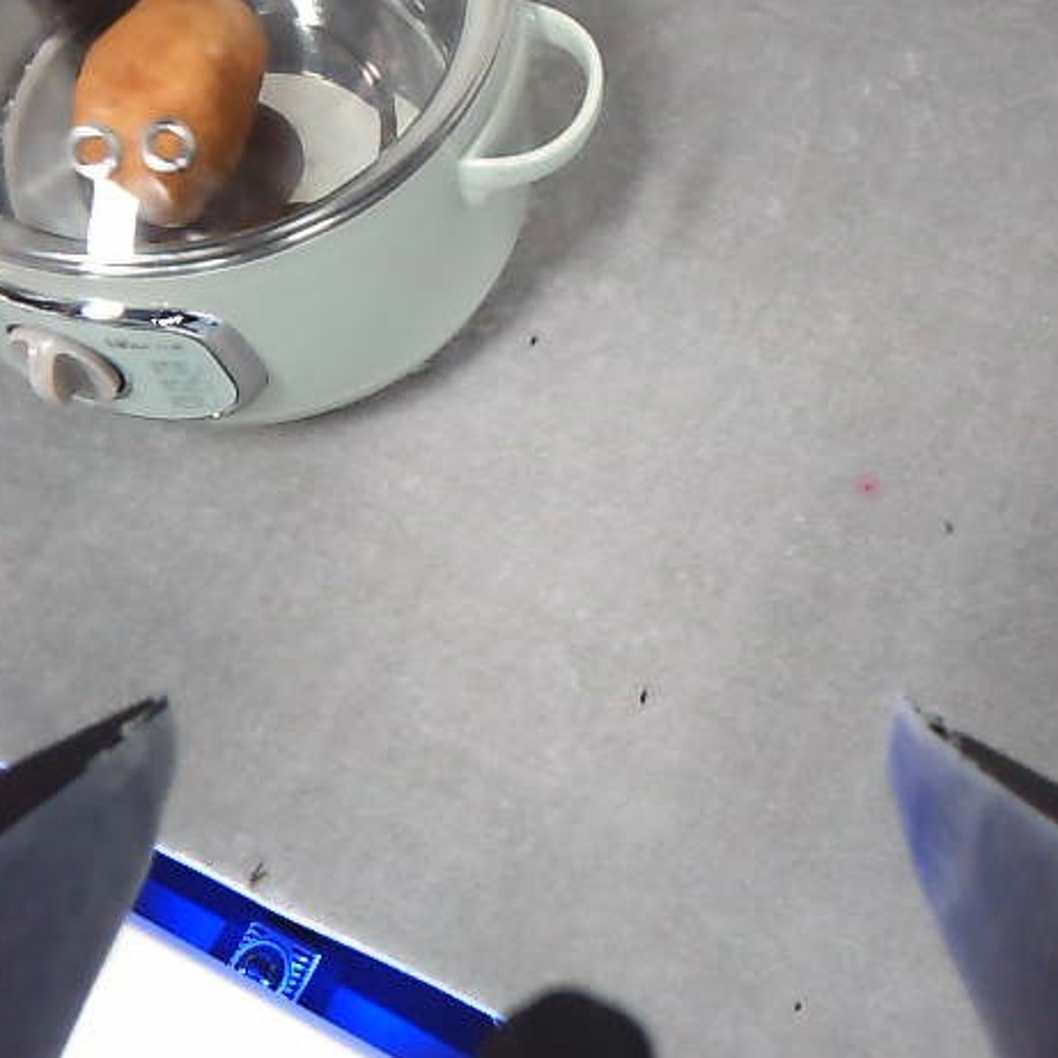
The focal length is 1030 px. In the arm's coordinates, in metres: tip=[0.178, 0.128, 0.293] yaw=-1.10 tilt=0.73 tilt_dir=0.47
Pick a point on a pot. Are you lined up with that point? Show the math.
Pot: at (363, 221)
Going straight down, the gripper lands at: (537, 851)
Error right in the image ≈ -0.060 m
Error up in the image ≈ 0.186 m
Image right, in the arm's axes = (cos(yaw), sin(yaw)) = (cos(-1.10), sin(-1.10)) = (0.454, -0.891)
Image up, in the arm's axes = (-sin(yaw), cos(yaw)) = (0.891, 0.454)
Move = error right × image right + error up × image up = -0.060 × (0.454, -0.891) + 0.186 × (0.891, 0.454) = (0.138, 0.138) m
Goal = tip + move = (0.178, 0.128) + (0.138, 0.138) = (0.316, 0.266) m
Length of the move = √(0.138² + 0.138²) = 0.195 m
Lined up (within 0.02 m)? 0.195 ≥ 0.02, so no
